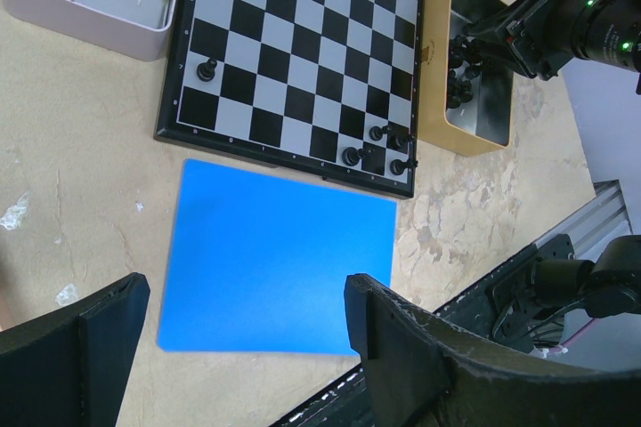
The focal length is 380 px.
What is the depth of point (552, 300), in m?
0.48
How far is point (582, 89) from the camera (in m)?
0.64
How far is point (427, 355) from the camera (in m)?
0.08
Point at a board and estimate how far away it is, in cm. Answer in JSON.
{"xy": [316, 73], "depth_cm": 37.6}
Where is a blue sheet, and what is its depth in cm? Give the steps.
Pixel: (274, 235)
Endpoints: (266, 350), (293, 182)
Span in the image = √((293 - 266)² + (350 - 182)²) = 170 px
True span ≈ 15.7 cm
Depth = focal length · true span / span in the image = 380 · 15.7 / 170 = 35.1 cm
